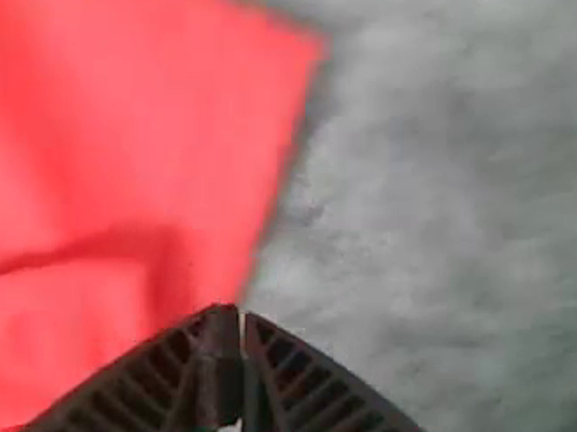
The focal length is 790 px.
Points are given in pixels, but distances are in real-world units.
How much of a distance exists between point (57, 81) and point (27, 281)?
0.046 m

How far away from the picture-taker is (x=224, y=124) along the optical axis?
0.176 m

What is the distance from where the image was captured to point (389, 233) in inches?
7.31

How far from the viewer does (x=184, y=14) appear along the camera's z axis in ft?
0.550

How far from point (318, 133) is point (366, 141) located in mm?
11

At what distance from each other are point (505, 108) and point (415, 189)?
0.027 m

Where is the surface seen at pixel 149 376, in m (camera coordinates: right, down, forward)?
(-0.020, 0.023, 0.113)

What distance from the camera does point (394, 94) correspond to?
6.96 inches

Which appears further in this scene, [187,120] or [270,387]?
[187,120]

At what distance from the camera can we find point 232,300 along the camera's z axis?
188 millimetres

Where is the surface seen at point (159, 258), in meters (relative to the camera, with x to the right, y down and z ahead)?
(-0.030, 0.010, 0.183)

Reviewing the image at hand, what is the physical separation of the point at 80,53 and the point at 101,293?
5.5 centimetres

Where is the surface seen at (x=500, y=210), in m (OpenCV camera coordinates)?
(0.049, -0.001, 0.185)

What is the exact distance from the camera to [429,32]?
0.569 ft

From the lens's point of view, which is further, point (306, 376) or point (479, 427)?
point (479, 427)

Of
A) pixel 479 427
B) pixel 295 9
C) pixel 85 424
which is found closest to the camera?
pixel 85 424

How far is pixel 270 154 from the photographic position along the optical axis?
178 millimetres

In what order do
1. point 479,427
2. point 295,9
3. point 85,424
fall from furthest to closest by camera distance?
point 479,427
point 295,9
point 85,424

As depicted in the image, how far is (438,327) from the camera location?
193 millimetres

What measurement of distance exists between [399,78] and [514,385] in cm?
8.3

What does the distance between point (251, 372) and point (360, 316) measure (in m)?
0.074

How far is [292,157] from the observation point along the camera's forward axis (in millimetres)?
179

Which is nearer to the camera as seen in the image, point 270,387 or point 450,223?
point 270,387
